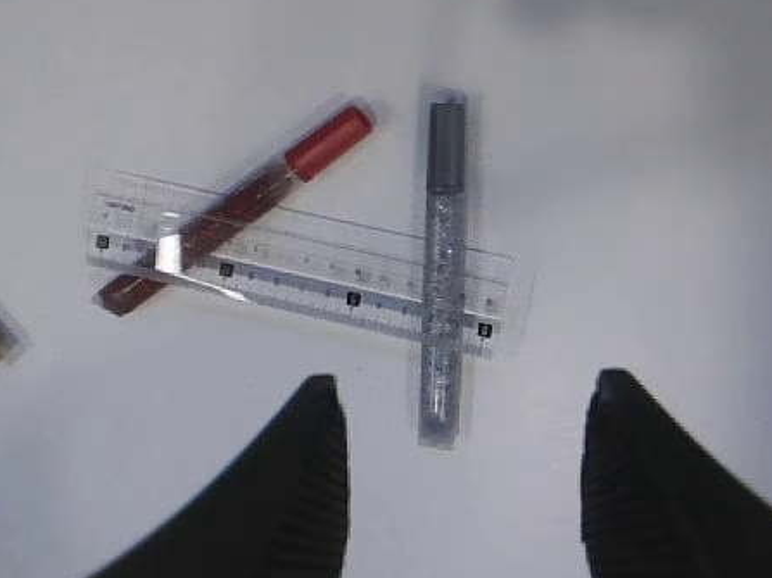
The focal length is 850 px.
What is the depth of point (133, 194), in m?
0.337
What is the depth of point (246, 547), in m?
0.077
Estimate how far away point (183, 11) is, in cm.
32.5
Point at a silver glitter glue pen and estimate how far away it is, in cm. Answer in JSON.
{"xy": [448, 209], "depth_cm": 30.6}
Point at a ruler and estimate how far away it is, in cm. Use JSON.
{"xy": [348, 273], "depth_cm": 31.4}
